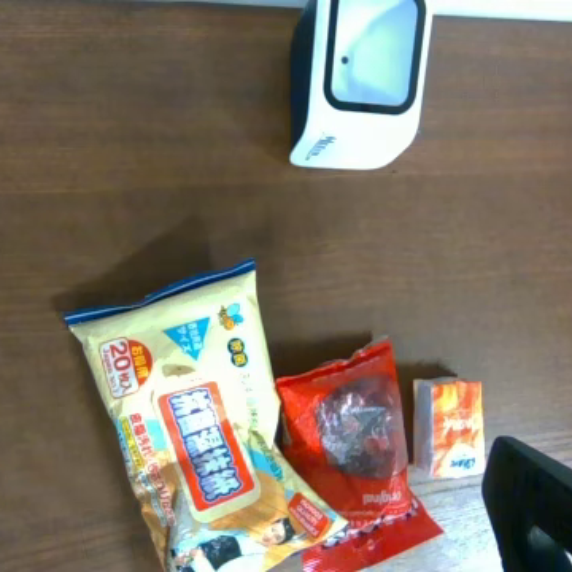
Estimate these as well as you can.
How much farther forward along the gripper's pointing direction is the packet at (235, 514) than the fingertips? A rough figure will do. 17cm
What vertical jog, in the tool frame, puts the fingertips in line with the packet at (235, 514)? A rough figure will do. 21cm down
